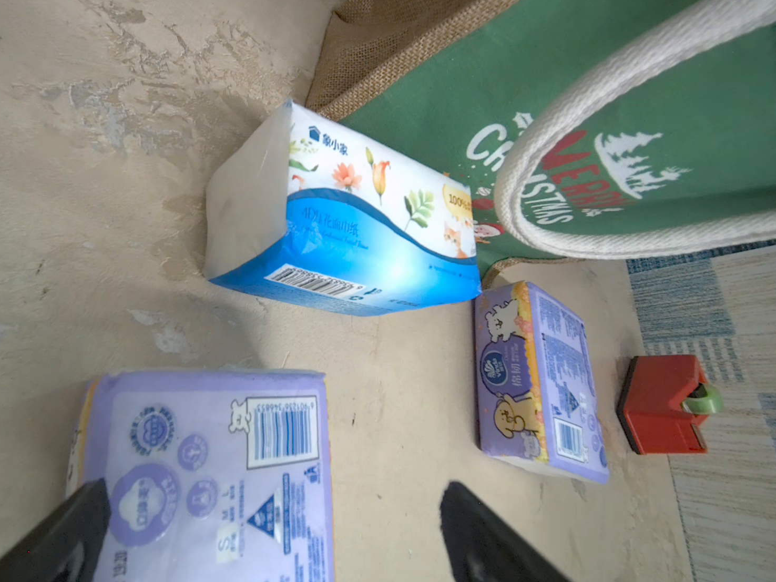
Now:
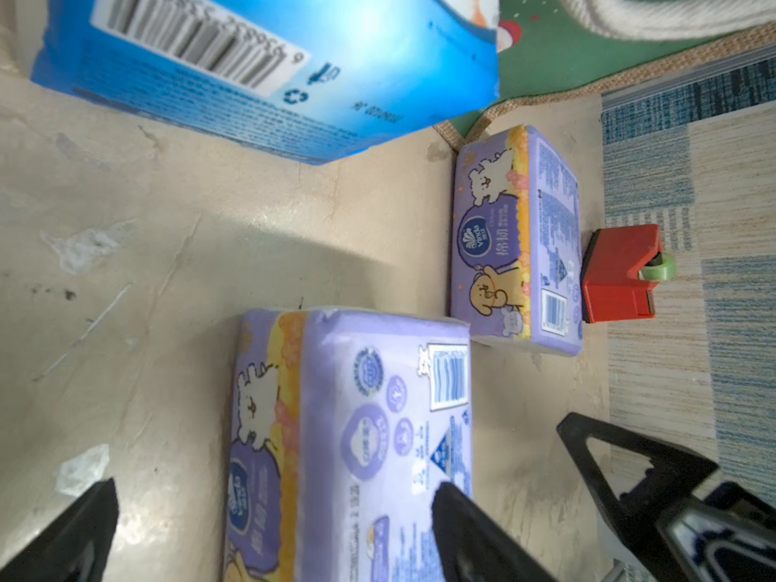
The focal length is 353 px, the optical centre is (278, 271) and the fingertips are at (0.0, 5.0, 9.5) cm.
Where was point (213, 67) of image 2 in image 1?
[315, 289]
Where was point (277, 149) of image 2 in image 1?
[339, 312]
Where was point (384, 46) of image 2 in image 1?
[405, 279]
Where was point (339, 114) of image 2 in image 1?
[381, 303]
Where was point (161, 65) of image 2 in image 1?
[288, 288]
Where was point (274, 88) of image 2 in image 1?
[345, 295]
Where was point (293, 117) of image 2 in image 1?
[353, 303]
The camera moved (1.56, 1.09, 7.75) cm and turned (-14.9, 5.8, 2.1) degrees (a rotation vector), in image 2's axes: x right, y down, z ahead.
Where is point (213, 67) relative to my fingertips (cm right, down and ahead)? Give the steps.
Match in image 1: (315, 289)
Lens distortion: small, but non-square pixels can throw off triangulation
Depth by eye ≈ 8.9 cm
Right of the camera ≈ -1.6 cm
Down from the camera ≈ -4.8 cm
Offset = (right, down, depth) − fingertips = (-1.6, -4.8, 8.9) − (0.0, 5.0, 9.5) = (-1.6, -9.8, -0.6) cm
Between the fingers? no
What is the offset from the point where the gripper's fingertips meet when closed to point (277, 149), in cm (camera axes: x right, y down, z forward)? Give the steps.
Match in image 1: (339, 312)
Lens distortion: small, but non-square pixels can throw off triangulation
Depth by eye ≈ 14.8 cm
Right of the camera ≈ -0.1 cm
Down from the camera ≈ -4.8 cm
Offset = (right, down, depth) − fingertips = (-0.1, -4.8, 14.8) − (0.0, 5.0, 9.5) = (-0.1, -9.8, 5.3) cm
Between the fingers? no
